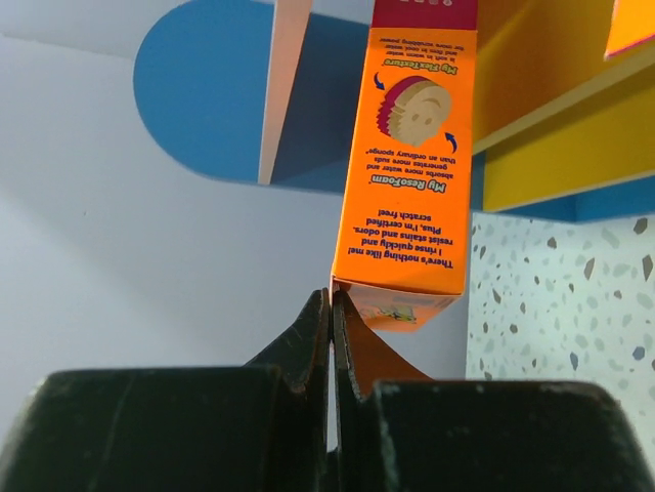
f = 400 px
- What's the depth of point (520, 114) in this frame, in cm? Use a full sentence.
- Along the camera's viewing axis, point (520, 114) is 20.3 centimeters out.
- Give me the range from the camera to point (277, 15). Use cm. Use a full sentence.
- The distance between the lens and point (277, 15) is 14.1 centimeters.
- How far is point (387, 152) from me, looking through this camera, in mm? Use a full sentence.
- Point (387, 152) appears at a camera distance of 134 millimeters.
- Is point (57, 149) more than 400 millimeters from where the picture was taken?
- yes
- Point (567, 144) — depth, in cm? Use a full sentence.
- The z-distance from the camera to point (567, 144) is 35.4 centimeters.
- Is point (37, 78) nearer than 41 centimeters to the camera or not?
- no
